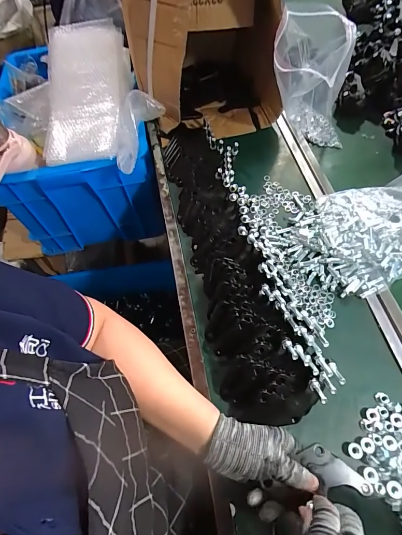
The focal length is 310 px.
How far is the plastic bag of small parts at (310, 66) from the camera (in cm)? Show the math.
Edge pixels: (325, 3), (306, 139)
Real size: about 25.5 cm
Apparent size = sqrt((325 - 306)^2 + (139 - 3)^2) = 137 px
Depth = focal length * real size / apparent size = 310 * 25.5 / 137 = 57.7 cm
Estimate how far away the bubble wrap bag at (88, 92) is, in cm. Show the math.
Edge pixels: (91, 20), (86, 161)
Real size: about 30.0 cm
Apparent size = sqrt((91 - 86)^2 + (161 - 20)^2) = 141 px
Depth = focal length * real size / apparent size = 310 * 30.0 / 141 = 66.0 cm
